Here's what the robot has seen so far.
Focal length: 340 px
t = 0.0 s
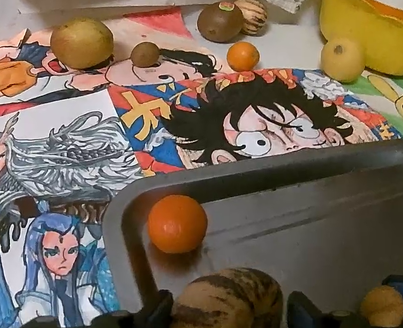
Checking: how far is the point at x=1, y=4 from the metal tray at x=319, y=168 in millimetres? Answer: Roughly 384 millimetres.
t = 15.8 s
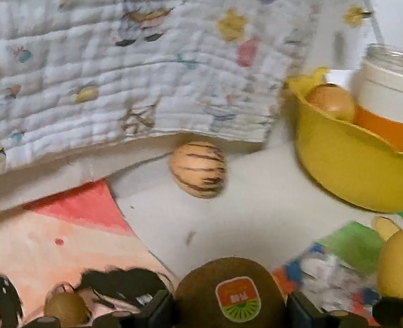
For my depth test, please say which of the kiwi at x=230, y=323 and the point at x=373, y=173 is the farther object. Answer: The point at x=373, y=173.
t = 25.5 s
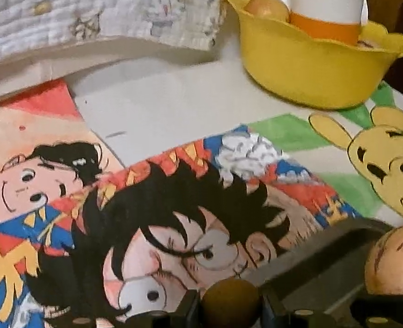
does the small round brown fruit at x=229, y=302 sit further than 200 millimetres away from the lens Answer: No.
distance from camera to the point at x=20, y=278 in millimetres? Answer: Roughly 188 millimetres.
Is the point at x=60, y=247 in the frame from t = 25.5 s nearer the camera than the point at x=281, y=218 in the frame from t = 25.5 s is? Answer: Yes.
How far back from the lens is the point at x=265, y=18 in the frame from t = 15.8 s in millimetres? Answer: Roughly 276 millimetres.
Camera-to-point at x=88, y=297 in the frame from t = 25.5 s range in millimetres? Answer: Roughly 186 millimetres.
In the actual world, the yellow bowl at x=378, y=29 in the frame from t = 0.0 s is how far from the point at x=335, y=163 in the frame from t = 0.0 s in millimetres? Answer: Roughly 241 millimetres.
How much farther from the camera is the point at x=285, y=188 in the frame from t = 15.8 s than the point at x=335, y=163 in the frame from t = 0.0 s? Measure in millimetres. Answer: 99 millimetres.
